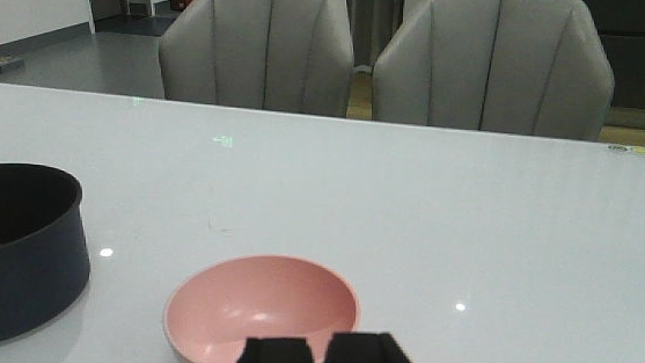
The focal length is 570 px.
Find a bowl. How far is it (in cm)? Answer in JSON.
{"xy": [264, 296], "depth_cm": 44.8}
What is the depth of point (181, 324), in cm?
39.8
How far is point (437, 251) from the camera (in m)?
0.56
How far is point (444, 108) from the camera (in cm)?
123.0
